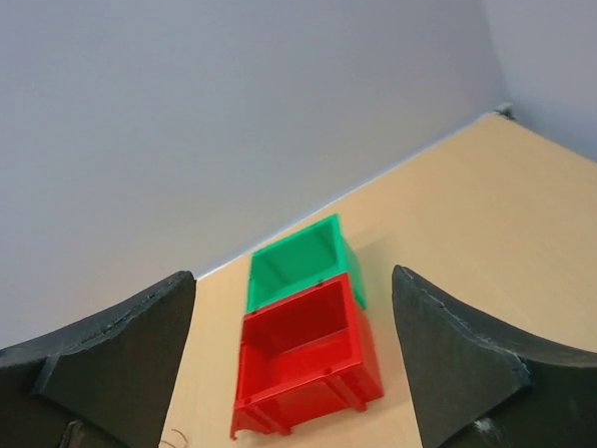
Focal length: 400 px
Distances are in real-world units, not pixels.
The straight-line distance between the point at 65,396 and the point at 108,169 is 65.7 cm.
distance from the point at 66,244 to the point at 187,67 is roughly 39.1 cm
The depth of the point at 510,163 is 55.2 cm.
